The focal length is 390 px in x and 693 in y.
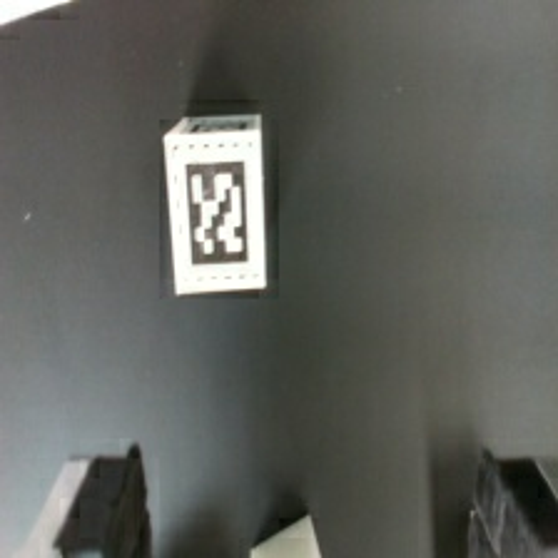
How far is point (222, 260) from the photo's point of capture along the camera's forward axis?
135 mm

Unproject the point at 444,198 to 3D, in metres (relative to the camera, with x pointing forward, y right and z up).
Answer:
(0.165, 0.068, 0.018)

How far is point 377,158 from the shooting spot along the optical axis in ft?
0.528

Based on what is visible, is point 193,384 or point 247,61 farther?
point 193,384

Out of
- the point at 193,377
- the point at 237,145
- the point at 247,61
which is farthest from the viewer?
the point at 193,377

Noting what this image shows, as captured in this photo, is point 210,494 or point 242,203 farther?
point 210,494

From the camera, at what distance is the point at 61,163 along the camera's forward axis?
0.515ft

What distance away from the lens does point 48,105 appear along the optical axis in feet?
0.502

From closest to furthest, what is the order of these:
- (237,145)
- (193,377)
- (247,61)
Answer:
(237,145), (247,61), (193,377)

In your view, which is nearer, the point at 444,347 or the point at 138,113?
the point at 138,113

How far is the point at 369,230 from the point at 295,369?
0.048m

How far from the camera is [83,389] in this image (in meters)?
0.174

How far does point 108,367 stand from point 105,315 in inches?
0.54

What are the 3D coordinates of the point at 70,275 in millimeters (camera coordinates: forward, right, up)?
(165, -88, 0)

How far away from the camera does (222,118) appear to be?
154mm

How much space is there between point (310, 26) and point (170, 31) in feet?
0.174

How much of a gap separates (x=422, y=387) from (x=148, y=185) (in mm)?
129

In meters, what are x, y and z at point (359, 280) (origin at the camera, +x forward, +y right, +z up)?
(0.170, 0.033, -0.001)

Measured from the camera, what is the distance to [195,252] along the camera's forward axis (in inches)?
5.29

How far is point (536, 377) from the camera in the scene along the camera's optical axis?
0.181 metres

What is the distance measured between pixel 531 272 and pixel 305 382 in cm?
10.2

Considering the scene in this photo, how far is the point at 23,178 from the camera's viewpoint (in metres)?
0.157

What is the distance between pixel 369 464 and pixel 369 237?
0.062m
